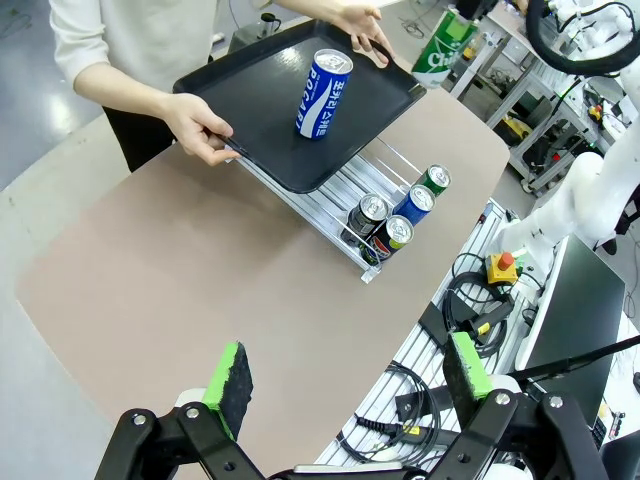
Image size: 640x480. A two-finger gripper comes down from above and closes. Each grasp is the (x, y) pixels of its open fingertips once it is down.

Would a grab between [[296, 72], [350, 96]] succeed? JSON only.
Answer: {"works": true}

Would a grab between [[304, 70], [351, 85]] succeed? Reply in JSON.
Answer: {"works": true}

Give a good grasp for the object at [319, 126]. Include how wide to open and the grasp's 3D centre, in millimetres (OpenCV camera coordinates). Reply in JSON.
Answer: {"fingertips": [[303, 70], [353, 85]], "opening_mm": 76, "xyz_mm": [14, -242, 492]}

